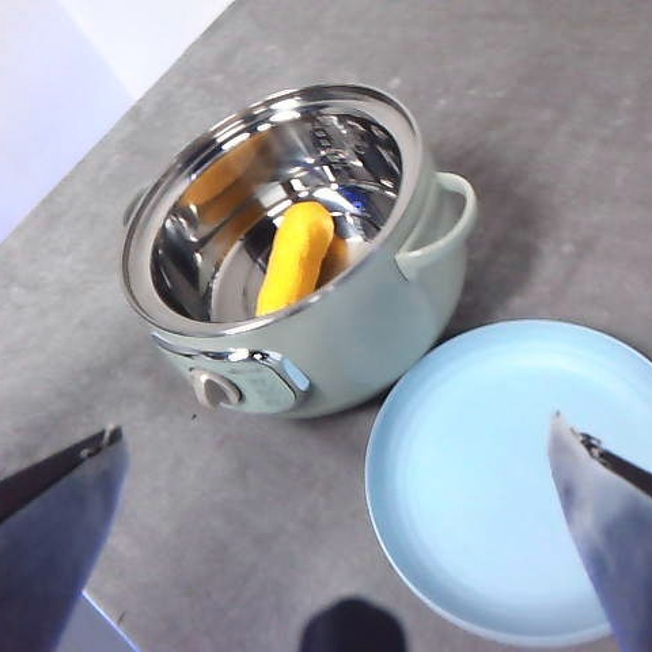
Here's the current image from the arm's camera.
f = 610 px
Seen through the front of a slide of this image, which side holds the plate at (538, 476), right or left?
Right

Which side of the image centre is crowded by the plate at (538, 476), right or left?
Right

